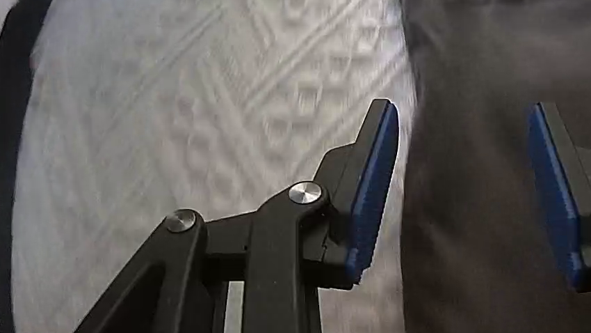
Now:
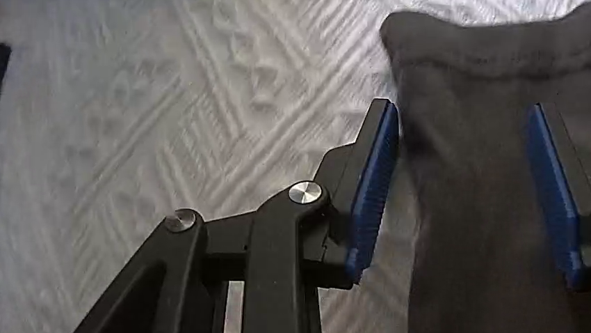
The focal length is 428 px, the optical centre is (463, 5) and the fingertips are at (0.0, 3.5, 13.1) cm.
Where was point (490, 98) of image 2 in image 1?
[475, 14]
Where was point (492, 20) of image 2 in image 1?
out of view
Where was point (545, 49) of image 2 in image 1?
out of view
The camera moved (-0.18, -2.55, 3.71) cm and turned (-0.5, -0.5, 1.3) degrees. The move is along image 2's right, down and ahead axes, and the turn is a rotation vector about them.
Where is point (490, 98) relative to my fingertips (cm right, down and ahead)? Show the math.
Match in image 1: (475, 14)
Lens distortion: small
Corrected for the turn = (475, 14) rotated by (0.5, 0.5, -1.3) degrees = (479, 10)
Shift in y = 10 − 98 = -88 px
Pixels from centre = 10 − 5 = 5 px
Depth = (focal length × move down − pixels from centre × move ahead) ÷ shift = (428 × (-2.55) − 5 × 3.71) ÷ (-88) = (-1091.4 − 18.55) ÷ (-88) = -1109.95 ÷ (-88) = 12.6 cm
Right of the camera = (x − centre x) × depth ÷ focal length = (490 − 463) × 12.6 ÷ 428 = 0.8 cm
Down from the camera = (y − centre y) × depth ÷ focal length = (98 − 5) × 12.6 ÷ 428 = 2.7 cm
Offset = (right, down, depth) − fingertips = (0.8, 2.7, 12.6) − (0.0, 3.5, 13.1) = (0.8, -0.8, -0.5) cm
Between the fingers? yes
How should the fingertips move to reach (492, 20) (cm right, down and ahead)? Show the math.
Match in image 1: out of view, so can't triangulate
Depth by eye ≈ 14.8 cm
Right of the camera = (x − centre x) × depth ÷ focal length = (492 − 463) × 14.8 ÷ 428 = 1.0 cm
Down from the camera = (y − centre y) × depth ÷ focal length = (20 − 5) × 14.8 ÷ 428 = 0.5 cm
Offset = (right, down, depth) − fingertips = (1.0, 0.5, 14.8) − (0.0, 3.5, 13.1) = (1.0, -3.0, 1.7) cm
Between the fingers? no
